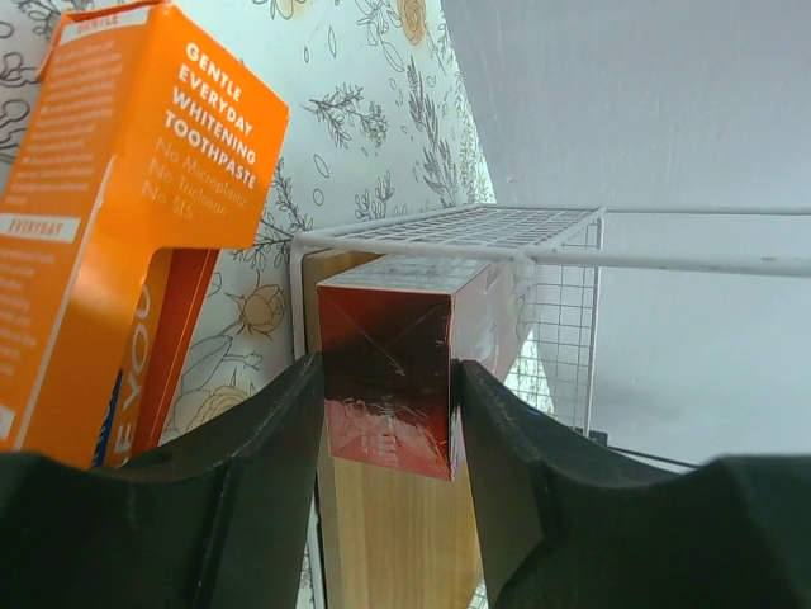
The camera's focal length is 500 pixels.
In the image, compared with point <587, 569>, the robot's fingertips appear higher.
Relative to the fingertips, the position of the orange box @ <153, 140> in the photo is higher.
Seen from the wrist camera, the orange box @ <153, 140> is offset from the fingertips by 3.8 cm left.
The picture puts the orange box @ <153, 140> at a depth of 8.1 cm.
